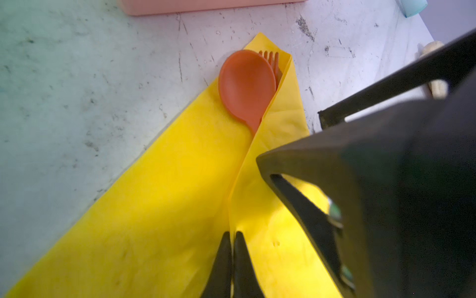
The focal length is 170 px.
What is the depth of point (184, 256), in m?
0.09
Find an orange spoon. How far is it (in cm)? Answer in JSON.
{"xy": [247, 79], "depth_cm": 11.3}
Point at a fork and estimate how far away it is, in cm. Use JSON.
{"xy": [278, 72], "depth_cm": 12.5}
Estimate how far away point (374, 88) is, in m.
0.09
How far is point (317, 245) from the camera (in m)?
0.07
